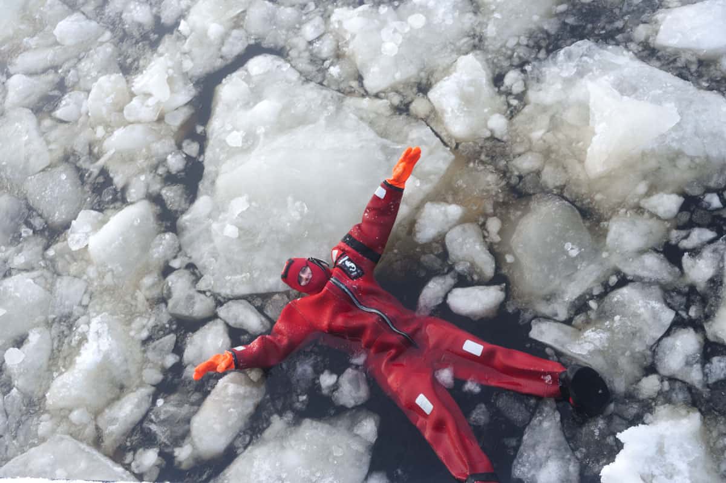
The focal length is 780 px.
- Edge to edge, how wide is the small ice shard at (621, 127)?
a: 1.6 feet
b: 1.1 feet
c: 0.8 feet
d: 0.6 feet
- a
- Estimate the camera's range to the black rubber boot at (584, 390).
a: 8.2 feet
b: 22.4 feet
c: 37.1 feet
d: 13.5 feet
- d
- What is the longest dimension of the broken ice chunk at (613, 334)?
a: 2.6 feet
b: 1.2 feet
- a
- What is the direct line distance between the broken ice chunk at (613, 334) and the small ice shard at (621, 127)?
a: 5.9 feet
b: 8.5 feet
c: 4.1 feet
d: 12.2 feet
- c
